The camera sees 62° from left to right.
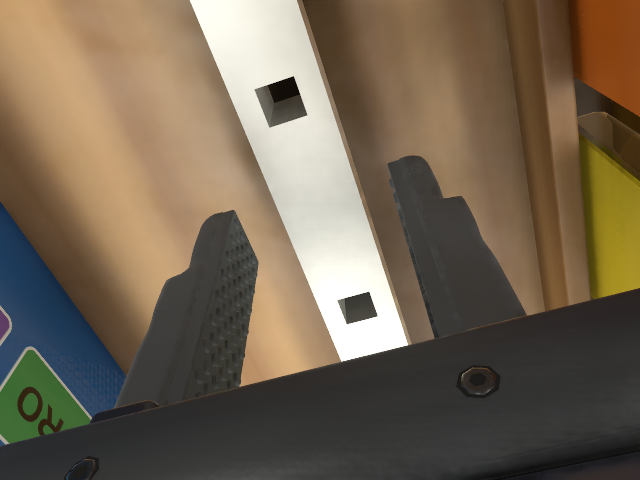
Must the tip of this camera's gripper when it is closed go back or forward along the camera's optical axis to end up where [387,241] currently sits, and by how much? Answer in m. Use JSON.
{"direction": "forward", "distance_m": 0.041}

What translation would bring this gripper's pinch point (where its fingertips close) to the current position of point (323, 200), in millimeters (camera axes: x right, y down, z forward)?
(1, -4, -2)

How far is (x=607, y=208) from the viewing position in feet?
0.48

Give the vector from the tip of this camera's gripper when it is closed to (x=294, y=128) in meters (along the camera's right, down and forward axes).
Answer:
(-0.007, -0.022, -0.013)

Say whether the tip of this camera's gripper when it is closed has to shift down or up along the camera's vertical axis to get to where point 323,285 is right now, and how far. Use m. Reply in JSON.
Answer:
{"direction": "down", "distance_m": 0.022}

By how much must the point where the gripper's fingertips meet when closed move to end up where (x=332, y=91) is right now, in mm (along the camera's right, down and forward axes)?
(4, -39, 12)

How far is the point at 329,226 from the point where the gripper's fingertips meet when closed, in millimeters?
5

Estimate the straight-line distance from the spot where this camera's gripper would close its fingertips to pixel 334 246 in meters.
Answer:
0.01

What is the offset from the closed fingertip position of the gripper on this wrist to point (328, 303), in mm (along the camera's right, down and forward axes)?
(3, 28, 18)

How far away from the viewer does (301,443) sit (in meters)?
0.06

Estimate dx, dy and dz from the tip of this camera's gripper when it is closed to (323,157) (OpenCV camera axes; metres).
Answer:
(0.001, -0.015, -0.009)

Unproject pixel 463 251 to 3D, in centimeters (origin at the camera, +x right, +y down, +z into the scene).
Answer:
(2.7, 0.2, 10.2)

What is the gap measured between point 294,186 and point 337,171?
0.043ft

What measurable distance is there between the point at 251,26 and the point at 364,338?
0.10 meters

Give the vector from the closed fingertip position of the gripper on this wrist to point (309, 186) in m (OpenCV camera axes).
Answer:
(-0.003, -0.008, -0.004)

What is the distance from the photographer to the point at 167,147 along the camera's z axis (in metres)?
0.18

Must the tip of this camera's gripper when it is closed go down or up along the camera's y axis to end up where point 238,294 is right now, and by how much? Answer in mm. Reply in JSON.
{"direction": "down", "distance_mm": 21}

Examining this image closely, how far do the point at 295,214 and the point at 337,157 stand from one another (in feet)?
0.07

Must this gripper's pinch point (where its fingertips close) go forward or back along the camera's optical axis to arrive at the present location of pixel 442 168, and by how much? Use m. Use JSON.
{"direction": "forward", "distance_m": 0.026}

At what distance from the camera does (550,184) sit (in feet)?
0.52
